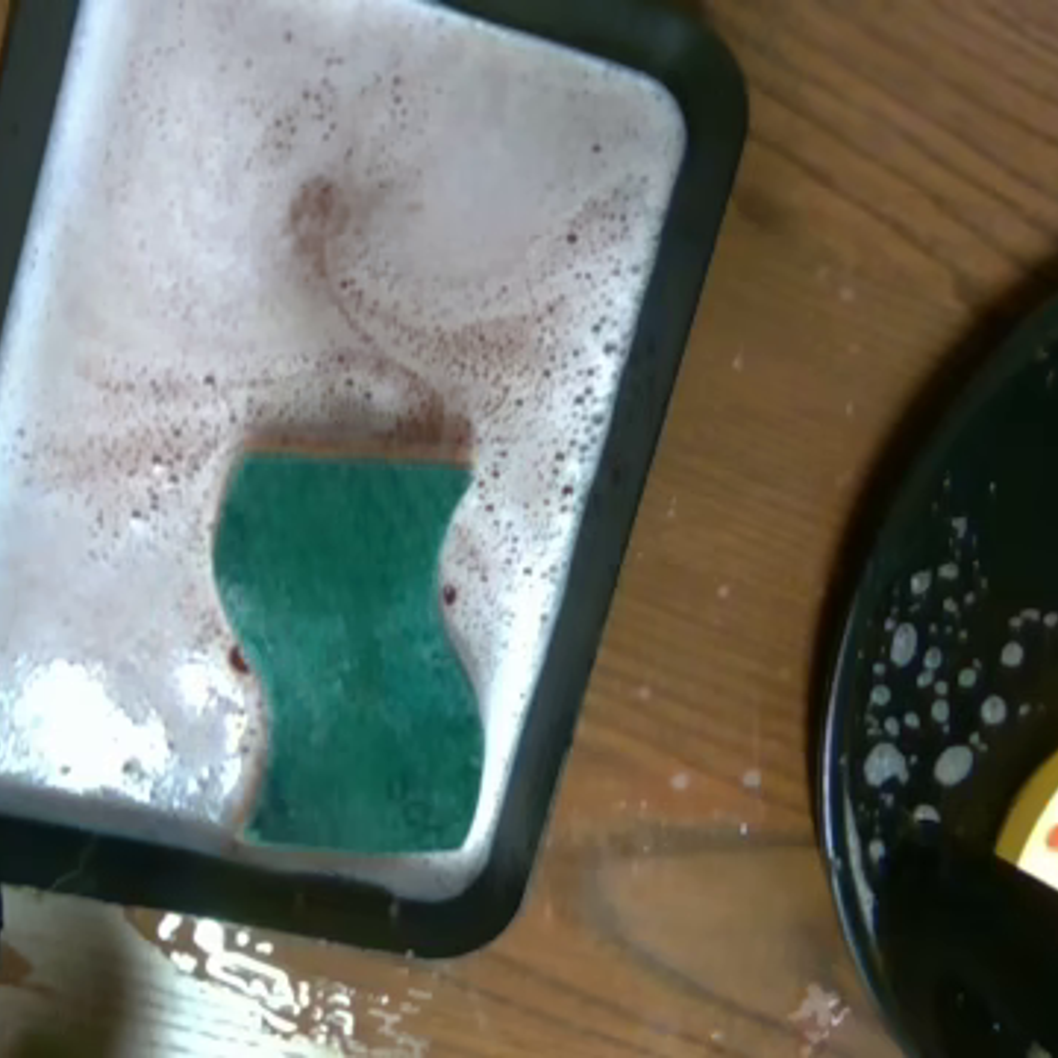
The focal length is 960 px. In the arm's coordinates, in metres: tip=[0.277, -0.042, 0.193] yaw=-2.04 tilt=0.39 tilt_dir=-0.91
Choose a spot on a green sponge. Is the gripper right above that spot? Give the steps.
Green sponge: at (330, 527)
Where the gripper would land: (327, 580)
Offset right in the picture: about 0.001 m
Offset up in the picture: about 0.015 m
Picture right, in the arm's axes = (cos(yaw), sin(yaw)) = (cos(-2.04), sin(-2.04)) = (-0.452, -0.892)
Picture up, in the arm's axes = (-sin(yaw), cos(yaw)) = (0.892, -0.452)
Move = offset right * picture right + offset up * picture up = 0.001 * (-0.452, -0.892) + 0.015 * (0.892, -0.452) = (0.013, -0.008) m
Target = tip + move = (0.277, -0.042) + (0.013, -0.008) = (0.290, -0.050) m
Distance to move = sqrt(0.013^2 + (-0.008)^2) = 0.015 m
Lined up (within 0.02 m)? 0.015 < 0.02, so yes
